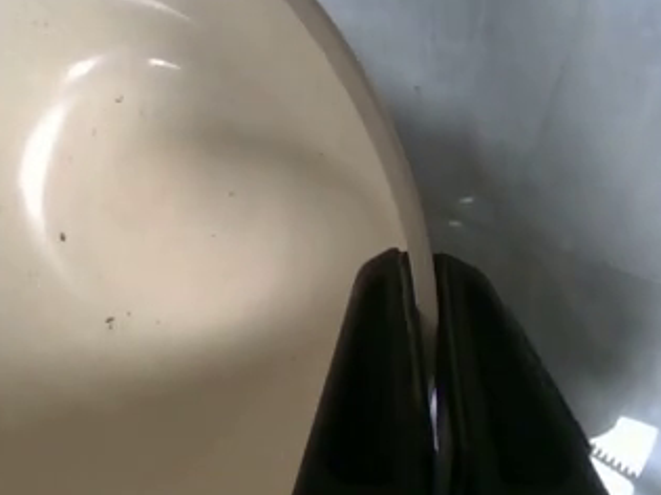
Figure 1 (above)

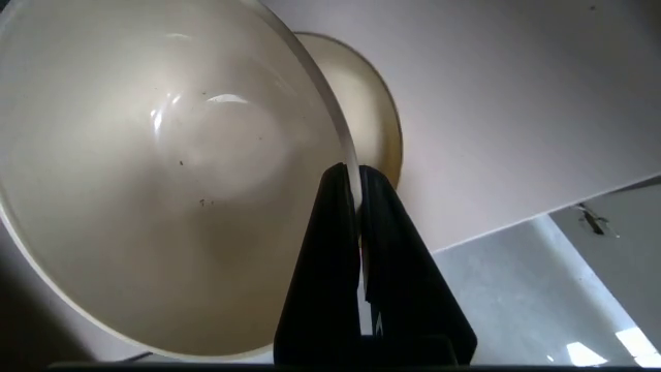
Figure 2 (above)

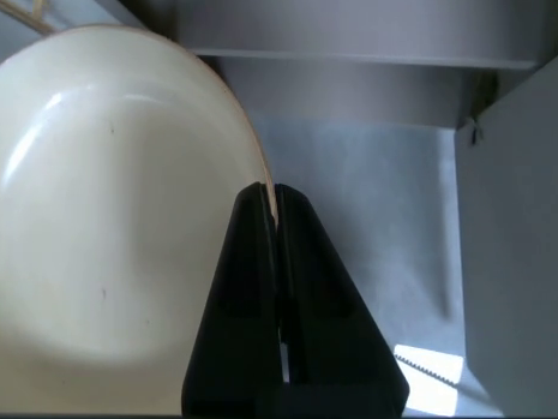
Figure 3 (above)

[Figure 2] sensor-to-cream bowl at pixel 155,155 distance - 19.2 cm
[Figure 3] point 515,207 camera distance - 45.5 cm
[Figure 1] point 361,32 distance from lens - 64.0 cm
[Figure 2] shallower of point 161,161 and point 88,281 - point 88,281
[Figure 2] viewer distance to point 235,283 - 18.4 cm
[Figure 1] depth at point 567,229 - 62.5 cm
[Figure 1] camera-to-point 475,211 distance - 64.8 cm
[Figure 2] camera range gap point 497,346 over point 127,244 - 32.4 cm
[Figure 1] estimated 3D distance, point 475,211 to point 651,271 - 17.0 cm
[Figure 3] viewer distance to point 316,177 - 84.4 cm
